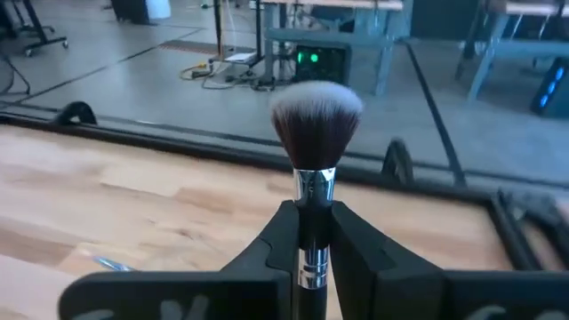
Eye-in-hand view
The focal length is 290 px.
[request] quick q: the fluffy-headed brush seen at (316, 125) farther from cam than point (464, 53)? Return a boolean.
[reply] false
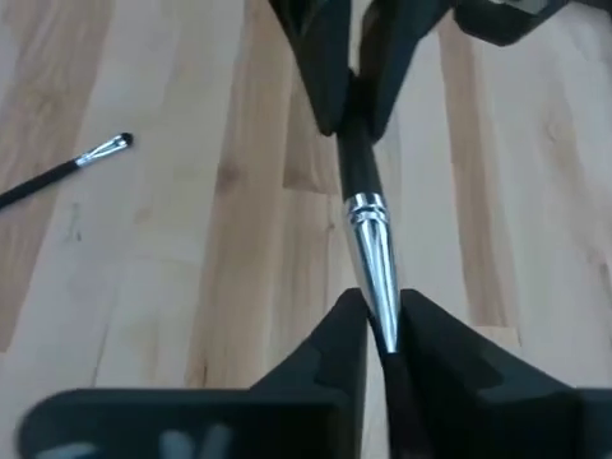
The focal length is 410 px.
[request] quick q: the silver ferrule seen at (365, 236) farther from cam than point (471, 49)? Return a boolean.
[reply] false
